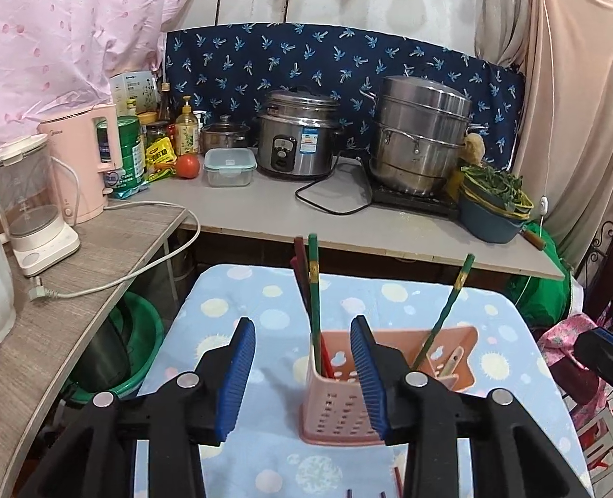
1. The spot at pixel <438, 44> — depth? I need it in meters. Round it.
About 0.91 meters.
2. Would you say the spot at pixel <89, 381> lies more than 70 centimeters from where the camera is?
No.
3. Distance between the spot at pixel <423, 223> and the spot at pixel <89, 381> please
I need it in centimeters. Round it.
About 91 centimeters.
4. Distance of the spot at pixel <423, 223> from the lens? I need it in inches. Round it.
About 30 inches.
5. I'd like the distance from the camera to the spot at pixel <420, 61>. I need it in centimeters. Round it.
About 87 centimeters.
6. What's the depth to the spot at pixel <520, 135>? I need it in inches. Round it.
About 34 inches.
